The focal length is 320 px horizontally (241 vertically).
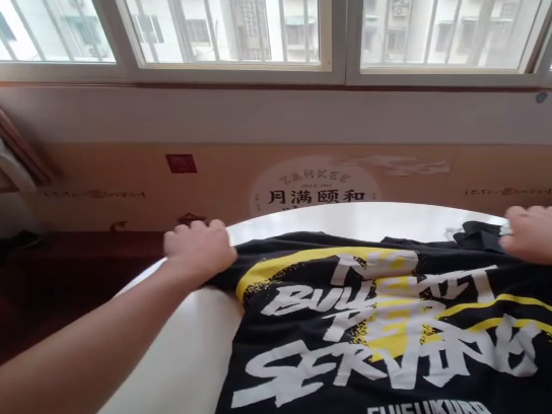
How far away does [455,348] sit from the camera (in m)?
0.309

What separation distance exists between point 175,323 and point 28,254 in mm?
1611

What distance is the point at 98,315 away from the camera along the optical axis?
0.965 feet

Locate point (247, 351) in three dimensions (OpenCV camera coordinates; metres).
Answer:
(-0.030, 0.207, 0.342)

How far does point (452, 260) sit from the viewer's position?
0.409 meters

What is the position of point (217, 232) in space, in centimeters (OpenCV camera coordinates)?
(-7.5, 4.7, 46.2)

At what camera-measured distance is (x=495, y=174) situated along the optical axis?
1.309 meters

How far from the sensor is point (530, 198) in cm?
137.1

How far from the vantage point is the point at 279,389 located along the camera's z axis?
0.297 m

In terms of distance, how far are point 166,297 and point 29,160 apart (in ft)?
4.533

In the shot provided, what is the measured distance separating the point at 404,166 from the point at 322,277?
107.9 centimetres

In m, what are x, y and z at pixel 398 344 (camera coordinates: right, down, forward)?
(0.136, 0.205, 0.328)

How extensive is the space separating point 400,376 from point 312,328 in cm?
11.5

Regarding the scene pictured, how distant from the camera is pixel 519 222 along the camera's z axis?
1.105 ft

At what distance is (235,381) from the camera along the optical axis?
307 mm

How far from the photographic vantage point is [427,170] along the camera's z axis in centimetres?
133.4
